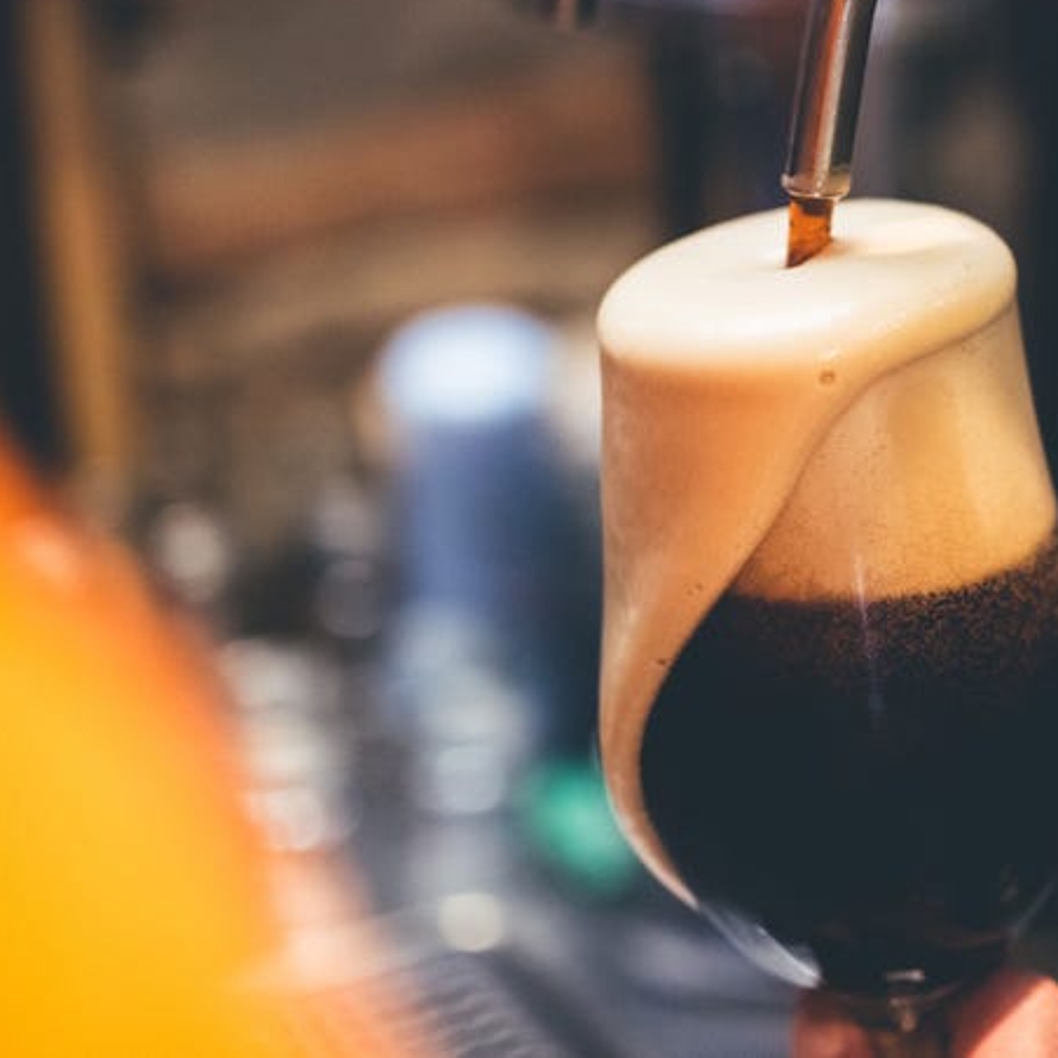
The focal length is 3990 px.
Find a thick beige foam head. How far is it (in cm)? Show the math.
Pixel: (804, 438)
Opposite edges: (602, 740), (984, 230)
Apparent size = sqrt((984 - 602)^2 + (740 - 230)^2) = 637 px
True size ≈ 11.2 cm
Depth = focal length * true size / apparent size = 3990 * 11.2 / 637 = 70.2 cm
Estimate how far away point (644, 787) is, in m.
0.720
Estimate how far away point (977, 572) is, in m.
0.710
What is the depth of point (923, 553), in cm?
70.4
